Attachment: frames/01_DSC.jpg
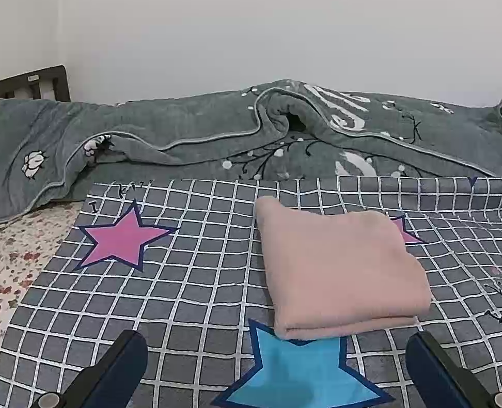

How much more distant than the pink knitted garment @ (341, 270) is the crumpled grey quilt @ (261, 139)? approx. 0.318 meters
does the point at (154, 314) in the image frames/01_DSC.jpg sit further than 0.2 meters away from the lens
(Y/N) Y
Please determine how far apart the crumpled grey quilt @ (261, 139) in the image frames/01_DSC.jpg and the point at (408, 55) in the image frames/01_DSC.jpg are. approx. 0.613 meters
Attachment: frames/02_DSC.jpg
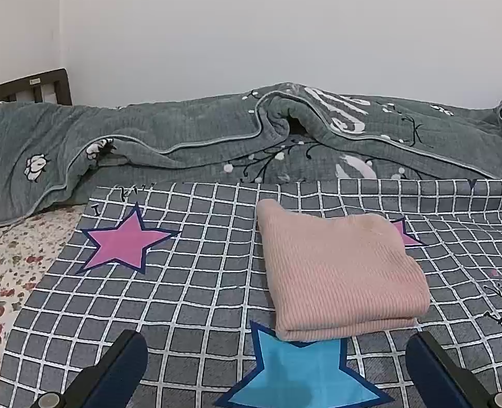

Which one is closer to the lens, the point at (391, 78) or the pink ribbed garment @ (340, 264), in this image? the pink ribbed garment @ (340, 264)
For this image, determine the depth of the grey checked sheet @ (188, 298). approx. 0.398 meters
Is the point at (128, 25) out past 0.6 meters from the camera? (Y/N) Y
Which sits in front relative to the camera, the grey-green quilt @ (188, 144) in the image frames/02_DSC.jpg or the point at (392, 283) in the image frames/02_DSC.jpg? the point at (392, 283) in the image frames/02_DSC.jpg
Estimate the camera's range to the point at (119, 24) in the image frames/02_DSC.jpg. approx. 0.949 meters
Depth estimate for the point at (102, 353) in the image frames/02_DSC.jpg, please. approx. 0.312 meters
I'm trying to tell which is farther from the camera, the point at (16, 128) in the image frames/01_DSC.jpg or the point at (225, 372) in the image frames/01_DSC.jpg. the point at (16, 128) in the image frames/01_DSC.jpg
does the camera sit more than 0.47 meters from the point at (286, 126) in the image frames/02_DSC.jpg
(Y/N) Y
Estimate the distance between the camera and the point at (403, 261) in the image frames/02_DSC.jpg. approx. 0.367 meters
